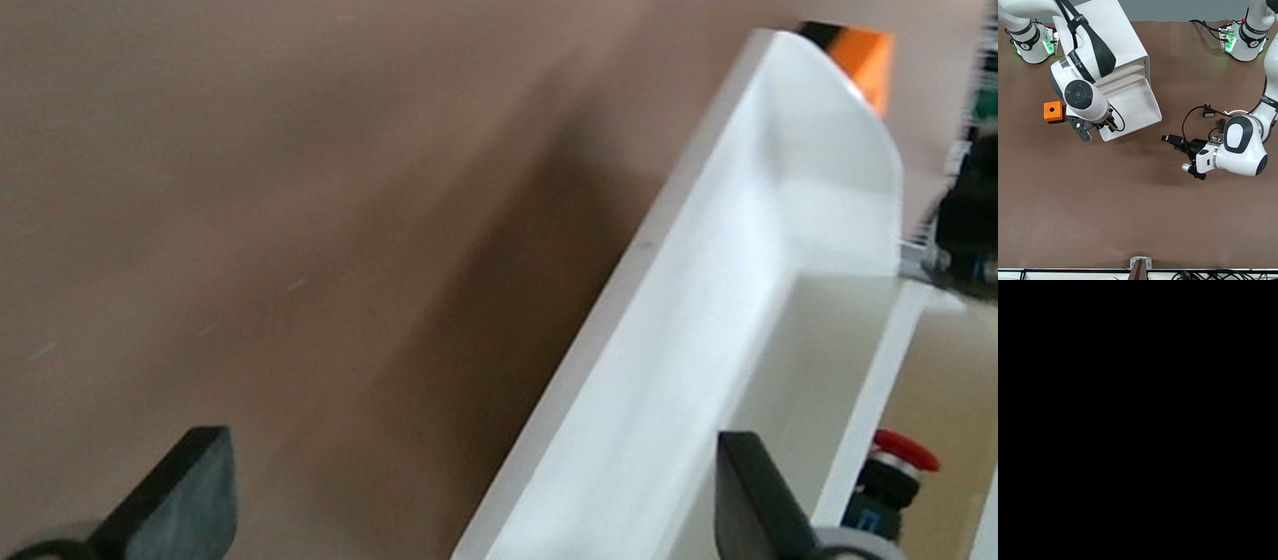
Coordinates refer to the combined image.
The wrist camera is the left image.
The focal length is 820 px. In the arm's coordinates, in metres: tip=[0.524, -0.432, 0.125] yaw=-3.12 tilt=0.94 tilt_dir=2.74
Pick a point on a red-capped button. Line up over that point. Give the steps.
Red-capped button: pixel (899, 454)
Where the gripper would land: (143, 274)
Gap right in the image ≈ 0.294 m
Gap up in the image ≈ -0.201 m
Image right, in the arm's axes = (cos(yaw), sin(yaw)) = (cos(-3.12), sin(-3.12)) = (-1.000, -0.022)
Image up, in the arm's axes = (-sin(yaw), cos(yaw)) = (0.022, -1.000)
Move = gap right × image right + gap up × image up = 0.294 × (-1.000, -0.022) + (-0.201) × (0.022, -1.000) = (-0.298, 0.195) m
Goal = tip + move = (0.524, -0.432) + (-0.298, 0.195) = (0.226, -0.237) m
Distance to move = √((-0.298)² + 0.195²) = 0.356 m
Already lined up (within 0.02 m)? 0.356 ≥ 0.02, so no
